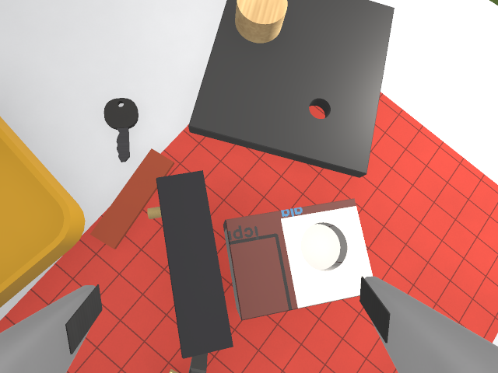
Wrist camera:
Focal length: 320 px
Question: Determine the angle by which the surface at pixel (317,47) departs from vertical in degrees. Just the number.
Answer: 90

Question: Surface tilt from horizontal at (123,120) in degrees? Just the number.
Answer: 0

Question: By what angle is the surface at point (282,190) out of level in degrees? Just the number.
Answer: 0

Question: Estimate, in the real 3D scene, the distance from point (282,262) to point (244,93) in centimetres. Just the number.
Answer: 10.8

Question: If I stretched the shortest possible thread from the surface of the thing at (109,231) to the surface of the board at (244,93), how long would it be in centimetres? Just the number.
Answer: 2.2

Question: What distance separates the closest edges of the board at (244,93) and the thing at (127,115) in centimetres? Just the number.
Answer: 3.4

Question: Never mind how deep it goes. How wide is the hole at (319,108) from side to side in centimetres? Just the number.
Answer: 1.4

